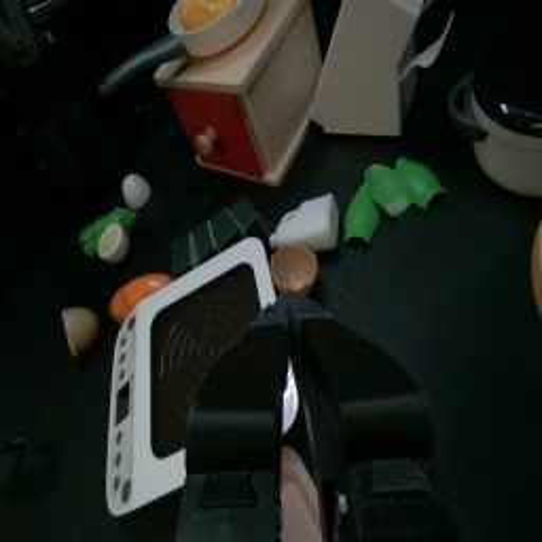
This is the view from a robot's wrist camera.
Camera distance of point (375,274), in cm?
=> 30.2 cm
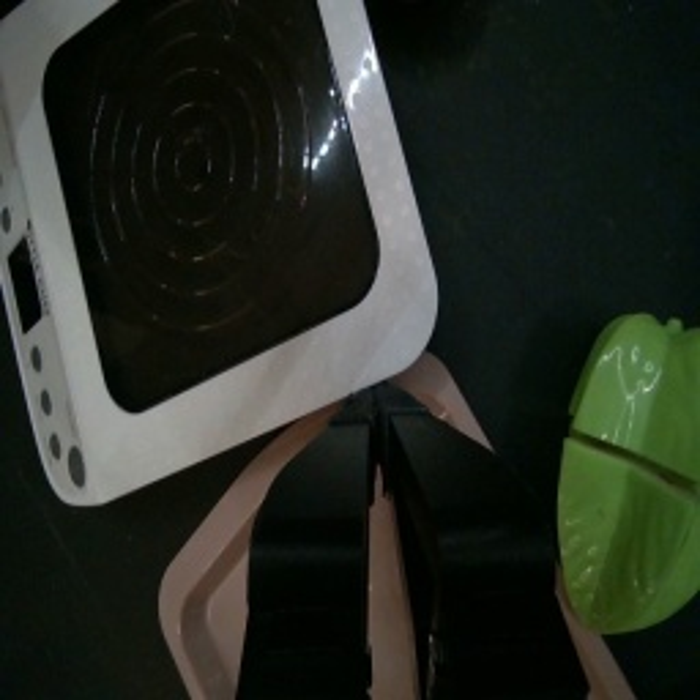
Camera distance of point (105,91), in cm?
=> 15.8 cm
